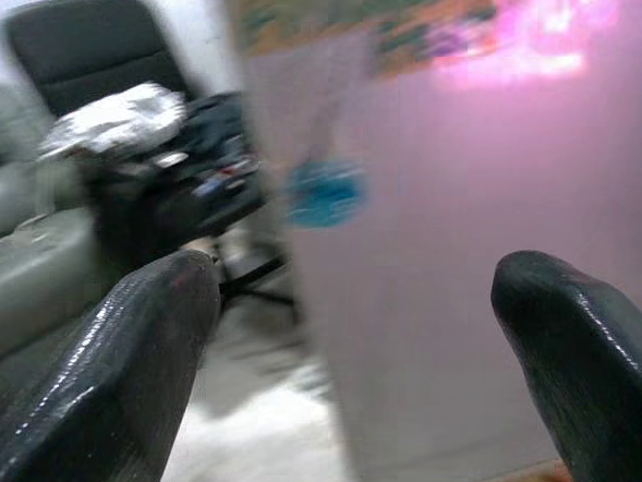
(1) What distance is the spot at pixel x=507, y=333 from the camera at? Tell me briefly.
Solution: Roughly 9.6 centimetres.
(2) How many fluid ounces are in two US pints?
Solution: There are 32 US fluid ounces in two US pints.
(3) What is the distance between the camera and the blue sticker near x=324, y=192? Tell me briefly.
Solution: Approximately 41.7 centimetres.
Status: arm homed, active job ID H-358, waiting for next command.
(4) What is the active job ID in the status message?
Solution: The active job ID is H-358.
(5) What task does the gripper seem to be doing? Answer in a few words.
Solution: Unclear; its fingers are open, holding nothing
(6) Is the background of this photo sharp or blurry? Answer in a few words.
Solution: Blurry
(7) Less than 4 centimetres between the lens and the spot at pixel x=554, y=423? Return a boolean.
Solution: false
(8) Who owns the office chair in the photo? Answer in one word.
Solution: Unknown
